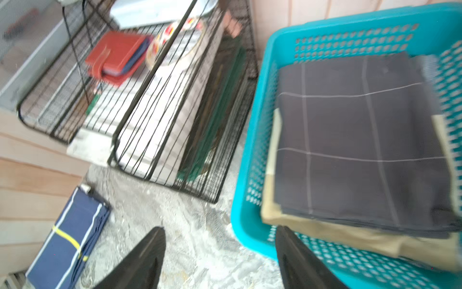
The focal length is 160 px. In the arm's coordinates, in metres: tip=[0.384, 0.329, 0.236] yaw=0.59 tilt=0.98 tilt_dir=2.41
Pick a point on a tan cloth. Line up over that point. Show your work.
Tan cloth: at (325, 232)
Where the gripper would land: (259, 233)
Offset right in the picture: about 0.078 m
Offset up in the picture: about 0.002 m
Picture right, in the arm's axes = (cos(yaw), sin(yaw)) = (cos(0.59), sin(0.59)) = (0.831, 0.556)
Picture up, in the arm's axes = (-sin(yaw), cos(yaw)) = (-0.556, 0.831)
Move = offset right * picture right + offset up * picture up = 0.078 * (0.831, 0.556) + 0.002 * (-0.556, 0.831) = (0.064, 0.045) m
Target = tip + move = (0.384, 0.329) + (0.064, 0.045) = (0.448, 0.374) m
Distance to move = sqrt(0.064^2 + 0.045^2) = 0.078 m
Lined up before moving (within 0.02 m)? 0.078 >= 0.02, so no
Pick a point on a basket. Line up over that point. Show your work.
Basket: at (253, 140)
Where the gripper would land: (259, 233)
Offset right in the picture: about 0.002 m
Offset up in the picture: about 0.111 m
Picture right, in the arm's axes = (cos(yaw), sin(yaw)) = (cos(0.59), sin(0.59)) = (0.831, 0.556)
Picture up, in the arm's axes = (-sin(yaw), cos(yaw)) = (-0.556, 0.831)
Move = offset right * picture right + offset up * picture up = 0.002 * (0.831, 0.556) + 0.111 * (-0.556, 0.831) = (-0.060, 0.093) m
Target = tip + move = (0.384, 0.329) + (-0.060, 0.093) = (0.324, 0.422) m
Distance to move = sqrt((-0.060)^2 + 0.093^2) = 0.111 m
Lined up before moving (within 0.02 m)? 0.111 >= 0.02, so no
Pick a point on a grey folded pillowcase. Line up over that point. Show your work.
Grey folded pillowcase: at (349, 138)
Where the gripper would land: (259, 233)
Offset right in the picture: about 0.134 m
Offset up in the picture: about 0.114 m
Picture right, in the arm's axes = (cos(yaw), sin(yaw)) = (cos(0.59), sin(0.59)) = (0.831, 0.556)
Picture up, in the arm's axes = (-sin(yaw), cos(yaw)) = (-0.556, 0.831)
Move = offset right * picture right + offset up * picture up = 0.134 * (0.831, 0.556) + 0.114 * (-0.556, 0.831) = (0.048, 0.169) m
Target = tip + move = (0.384, 0.329) + (0.048, 0.169) = (0.432, 0.498) m
Distance to move = sqrt(0.048^2 + 0.169^2) = 0.176 m
Lined up before moving (within 0.02 m)? 0.176 >= 0.02, so no
